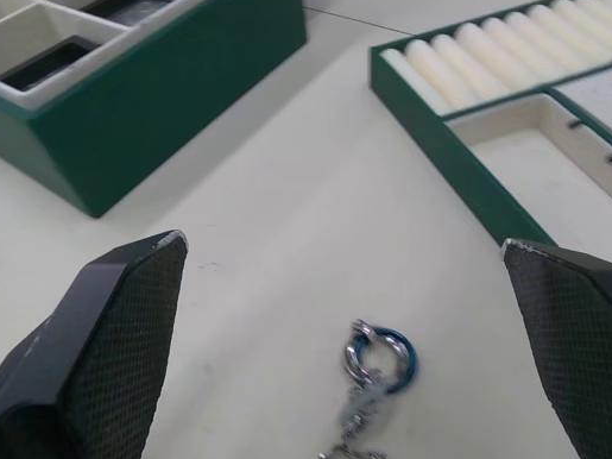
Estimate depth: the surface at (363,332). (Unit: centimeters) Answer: 15.8
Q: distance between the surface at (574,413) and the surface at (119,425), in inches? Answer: 2.8
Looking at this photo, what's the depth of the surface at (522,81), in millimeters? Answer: 212
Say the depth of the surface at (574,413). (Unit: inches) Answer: 3.0
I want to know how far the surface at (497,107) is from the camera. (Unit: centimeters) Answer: 19.9
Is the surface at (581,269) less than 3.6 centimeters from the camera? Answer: nope
